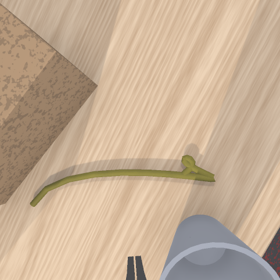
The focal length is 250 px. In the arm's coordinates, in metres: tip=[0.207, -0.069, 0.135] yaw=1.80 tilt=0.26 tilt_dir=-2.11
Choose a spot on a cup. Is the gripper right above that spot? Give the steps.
Cup: at (216, 274)
Going straight down, the gripper lands at: (156, 203)
Offset right in the picture: about 0.051 m
Offset up in the picture: about -0.060 m
Picture right, in the arm's axes = (cos(yaw), sin(yaw)) = (cos(1.80), sin(1.80)) = (-0.227, 0.974)
Picture up, in the arm's axes = (-sin(yaw), cos(yaw)) = (-0.974, -0.227)
Move = offset right * picture right + offset up * picture up = 0.051 * (-0.227, 0.974) + (-0.060) * (-0.974, -0.227) = (0.047, 0.063) m
Target = tip + move = (0.207, -0.069) + (0.047, 0.063) = (0.254, -0.006) m
Length of the move = sqrt(0.047^2 + 0.063^2) = 0.079 m
Lined up (within 0.02 m)? 0.079 >= 0.02, so no
